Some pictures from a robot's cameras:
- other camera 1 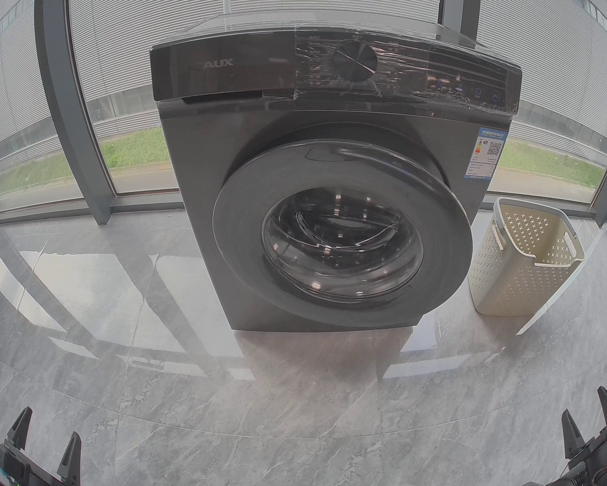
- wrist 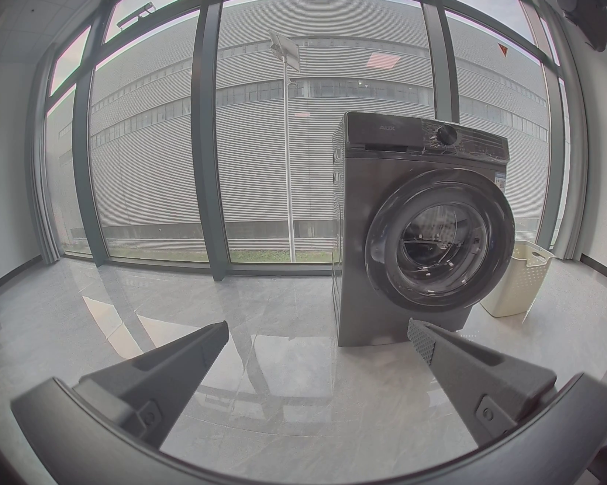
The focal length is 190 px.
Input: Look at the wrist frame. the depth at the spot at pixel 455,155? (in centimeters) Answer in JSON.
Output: {"estimate_cm": 41.0}
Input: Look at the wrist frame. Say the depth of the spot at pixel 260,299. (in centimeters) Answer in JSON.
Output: {"estimate_cm": 103.8}
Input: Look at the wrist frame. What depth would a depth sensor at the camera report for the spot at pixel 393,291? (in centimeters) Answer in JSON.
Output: {"estimate_cm": 55.6}
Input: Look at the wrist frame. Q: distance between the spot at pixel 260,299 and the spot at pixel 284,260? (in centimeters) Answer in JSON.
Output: {"estimate_cm": 34.7}
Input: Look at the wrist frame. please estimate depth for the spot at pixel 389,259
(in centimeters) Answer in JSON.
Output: {"estimate_cm": 50.9}
